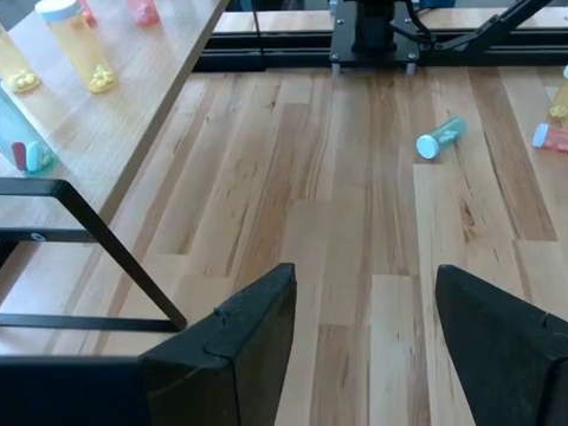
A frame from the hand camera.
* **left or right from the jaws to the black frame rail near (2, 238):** Left
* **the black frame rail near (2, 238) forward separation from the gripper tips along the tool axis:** 10.1 centimeters
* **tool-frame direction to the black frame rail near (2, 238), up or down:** Down
